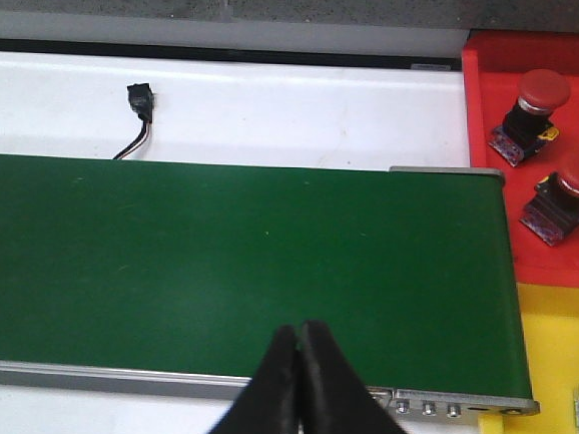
**Suppose a robot drags the yellow tray at pixel (572, 324) a little to the right. Relative to the image, is that away from the centre or toward the centre?
(A) toward the centre (B) away from the centre**
(B)

**If the photo were flipped vertically, which side would the red button at pixel (545, 89) be on, right or left?
(A) right (B) left**
(A)

**To tow the red button at pixel (545, 89) toward the nearer side edge of the picture, do you pull it left?
(A) yes (B) no**
(B)

